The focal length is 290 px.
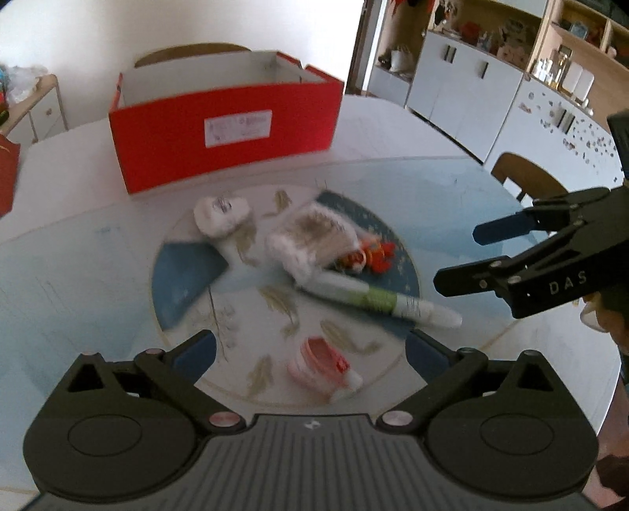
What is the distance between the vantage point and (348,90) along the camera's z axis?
110.29 inches

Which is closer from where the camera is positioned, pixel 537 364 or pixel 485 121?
pixel 537 364

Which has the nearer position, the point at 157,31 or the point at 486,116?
the point at 157,31

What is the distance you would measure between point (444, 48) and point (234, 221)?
2499mm

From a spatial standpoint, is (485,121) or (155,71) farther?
(485,121)

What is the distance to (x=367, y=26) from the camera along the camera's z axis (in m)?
2.275

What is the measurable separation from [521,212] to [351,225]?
5.88 inches

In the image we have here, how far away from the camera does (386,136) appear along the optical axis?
1.544 feet

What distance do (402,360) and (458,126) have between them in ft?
7.682

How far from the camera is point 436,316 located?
0.754 feet

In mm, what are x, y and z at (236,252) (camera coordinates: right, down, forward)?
(-67, -8, 260)

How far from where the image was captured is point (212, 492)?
0.036 metres

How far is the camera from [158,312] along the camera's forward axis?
20.9 cm

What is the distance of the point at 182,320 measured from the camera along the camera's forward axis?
209 millimetres

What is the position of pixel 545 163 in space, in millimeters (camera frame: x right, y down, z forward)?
(1504, -631, 1363)

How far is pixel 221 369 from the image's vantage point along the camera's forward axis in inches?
7.47

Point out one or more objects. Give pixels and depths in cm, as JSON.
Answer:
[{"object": "round blue-and-white mat", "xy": [185, 275], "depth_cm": 23.5}, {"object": "white-and-green tube", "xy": [374, 301], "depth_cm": 22.6}, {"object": "orange toy", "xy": [372, 256], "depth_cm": 26.2}, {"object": "red shoebox", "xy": [224, 134], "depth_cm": 29.9}]

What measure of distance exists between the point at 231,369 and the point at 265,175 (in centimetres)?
23.4
